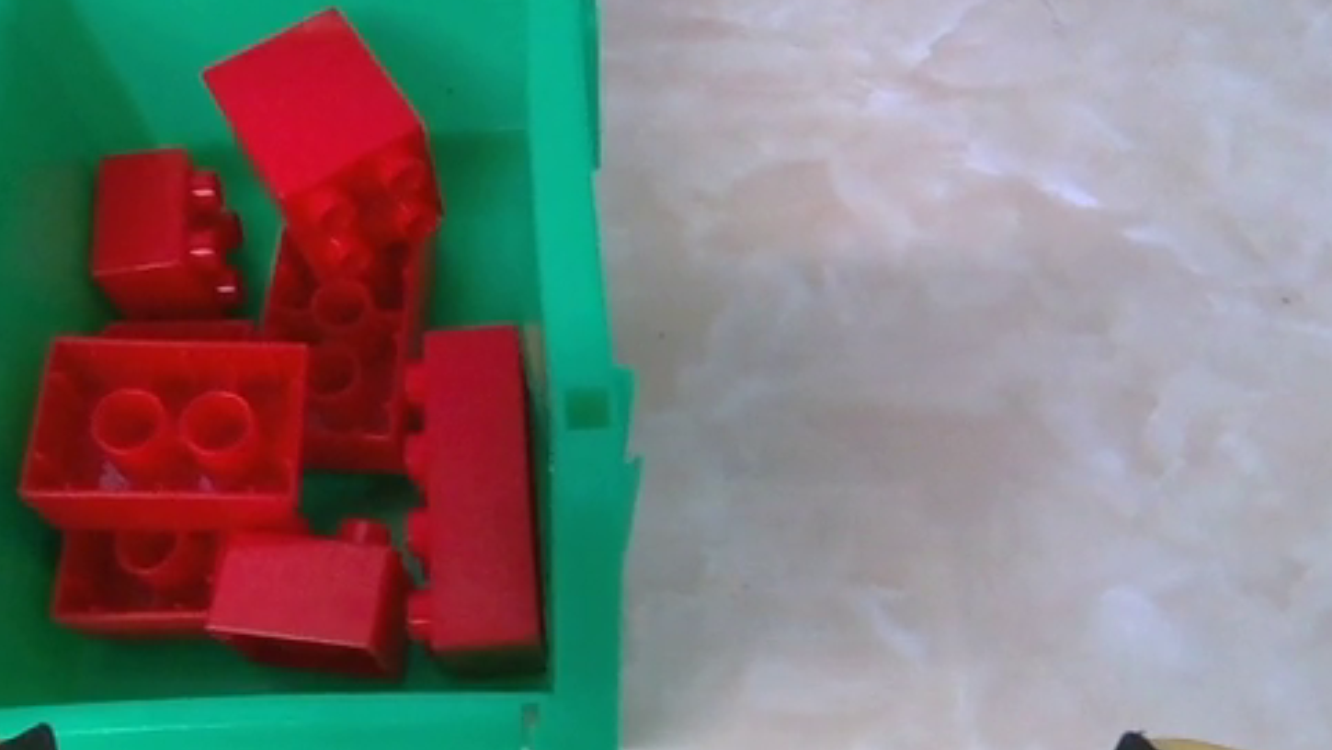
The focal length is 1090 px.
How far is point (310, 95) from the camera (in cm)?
21.5
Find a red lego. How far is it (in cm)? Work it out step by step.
Pixel: (166, 230)
Endpoints: (166, 150), (166, 318)
Span in pixels = 318 − 150 = 168 px
Real span ≈ 3.7 cm
Distance = focal length × real span / span in pixels = 1090 × 3.7 / 168 = 24.0 cm
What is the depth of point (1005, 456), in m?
0.24
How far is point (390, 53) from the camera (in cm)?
24.5
